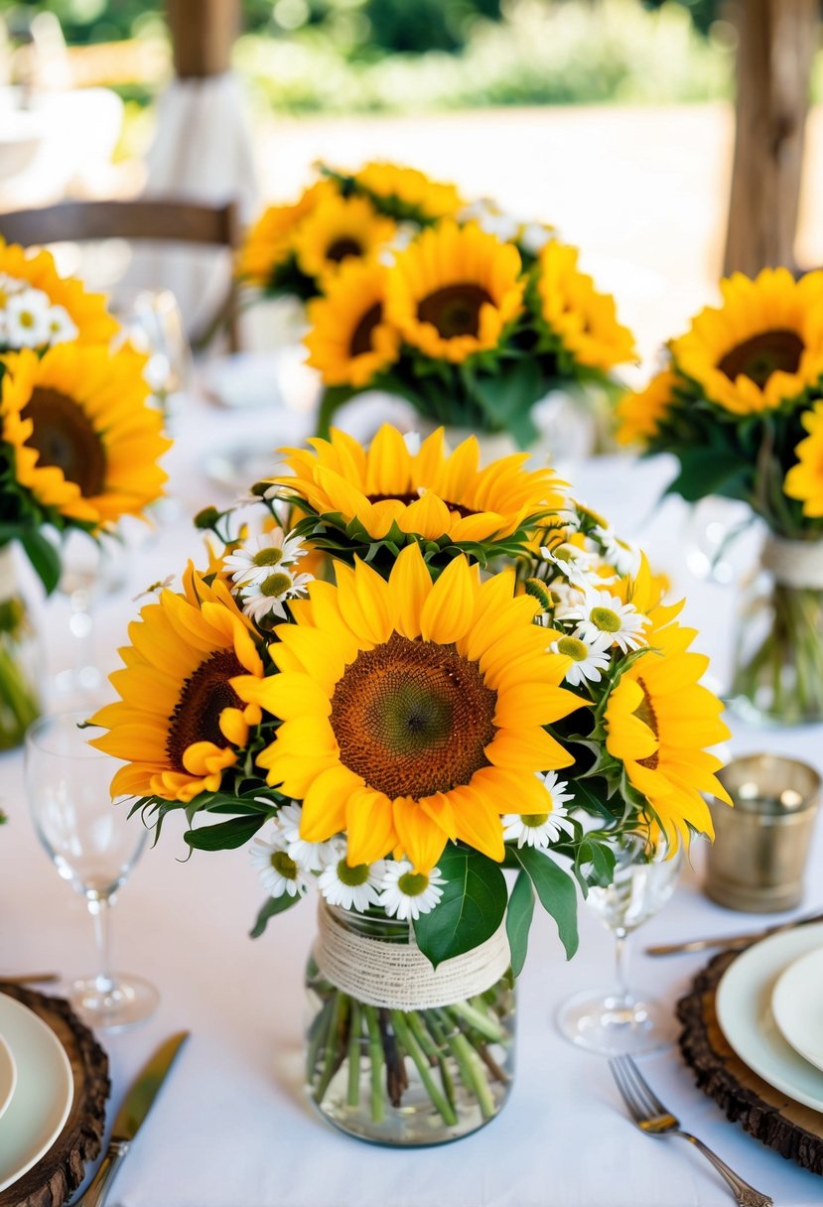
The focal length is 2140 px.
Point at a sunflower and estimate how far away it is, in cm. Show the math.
Pixel: (413, 710)
Opposite edges: (268, 780), (543, 642)
Size in pixels = √((543 - 268)² + (780 - 642)²) = 308 px
Actual size ≈ 13.2 cm
Depth = focal length × actual size / size in pixels = 2140 × 13.2 / 308 = 91.7 cm
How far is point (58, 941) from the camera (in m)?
1.170
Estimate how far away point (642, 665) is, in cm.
94.5
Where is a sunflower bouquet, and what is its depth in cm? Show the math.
Pixel: (415, 744)
Opposite edges: (396, 431), (435, 1140)
Size in pixels = √((435 - 396)² + (1140 - 431)²) = 710 px
Actual size ≈ 31.1 cm
Depth = focal length × actual size / size in pixels = 2140 × 31.1 / 710 = 93.7 cm
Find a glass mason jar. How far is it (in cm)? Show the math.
Pixel: (403, 1045)
Opposite edges: (309, 959), (485, 1123)
Size in pixels = √((485 - 309)² + (1123 - 959)²) = 241 px
Actual size ≈ 11.3 cm
Depth = focal length × actual size / size in pixels = 2140 × 11.3 / 241 = 100.3 cm
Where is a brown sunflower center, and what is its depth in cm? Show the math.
Pixel: (413, 717)
Opposite edges: (335, 691), (487, 743)
Size in pixels = √((487 - 335)² + (743 - 691)²) = 161 px
Actual size ≈ 7.0 cm
Depth = focal length × actual size / size in pixels = 2140 × 7.0 / 161 = 93.0 cm
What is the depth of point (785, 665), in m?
1.417
